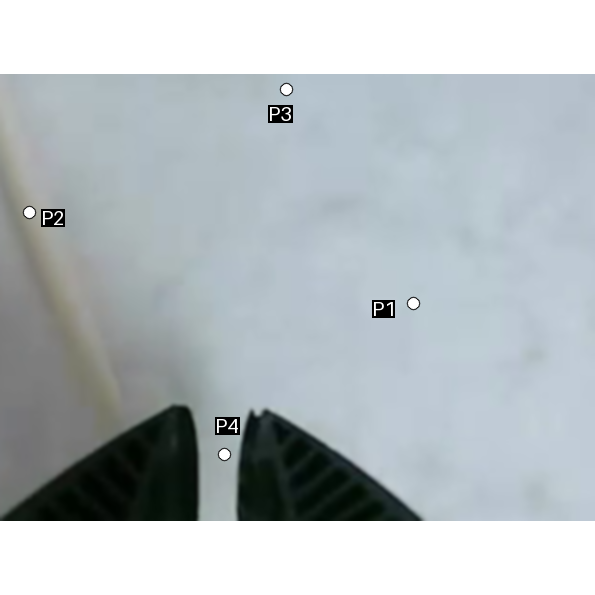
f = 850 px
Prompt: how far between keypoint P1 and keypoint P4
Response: approx 0.047 meters

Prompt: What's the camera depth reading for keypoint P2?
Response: It's 0.148 meters away.

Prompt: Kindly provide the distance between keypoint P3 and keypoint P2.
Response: approx 0.053 meters

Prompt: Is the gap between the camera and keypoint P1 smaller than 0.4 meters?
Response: Yes

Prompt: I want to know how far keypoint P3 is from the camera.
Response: The camera is 0.164 meters from keypoint P3.

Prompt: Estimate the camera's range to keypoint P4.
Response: 0.153 meters or so.

